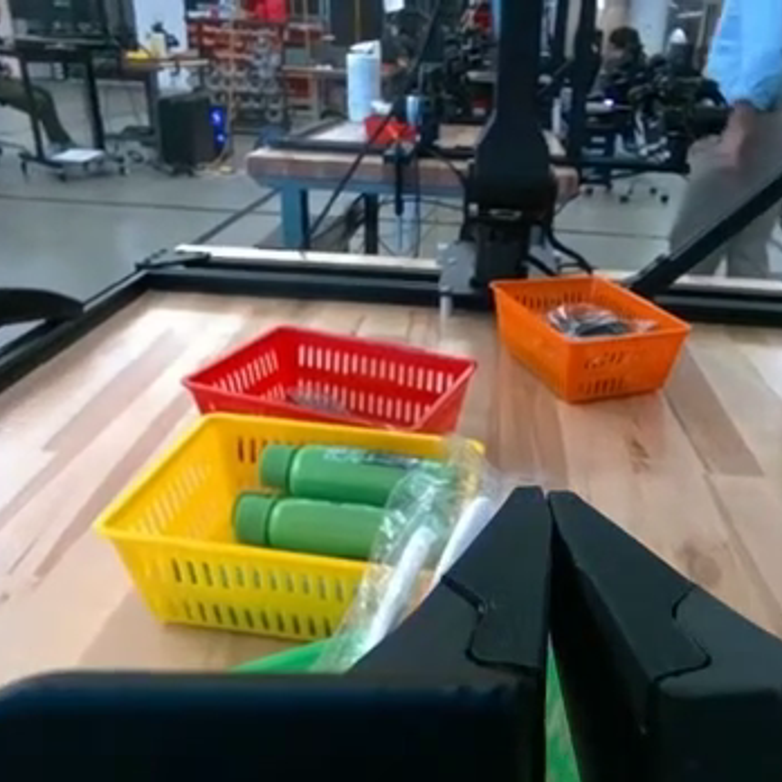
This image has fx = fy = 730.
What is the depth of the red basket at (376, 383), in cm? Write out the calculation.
Physical span ≈ 19.0 cm
Opposite edges: (211, 366), (466, 389)
Apparent span = √((466 - 211)² + (389 - 366)²) = 256 px
Depth = focal length · physical span / apparent span = 730 · 19.0 / 256 = 54.2 cm
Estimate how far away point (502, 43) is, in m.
0.656
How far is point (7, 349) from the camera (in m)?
0.661
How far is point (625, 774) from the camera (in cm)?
6.7
